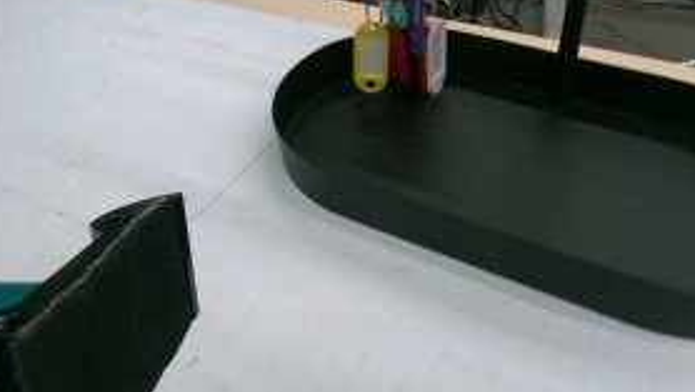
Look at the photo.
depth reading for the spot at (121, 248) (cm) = 7.5
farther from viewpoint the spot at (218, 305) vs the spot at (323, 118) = spot at (323, 118)
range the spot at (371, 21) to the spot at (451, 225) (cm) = 14.8
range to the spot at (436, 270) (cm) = 25.4
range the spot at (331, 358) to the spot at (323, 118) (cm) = 16.7
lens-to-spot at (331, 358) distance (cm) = 22.7
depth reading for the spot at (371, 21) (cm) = 32.6
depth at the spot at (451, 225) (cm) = 24.2
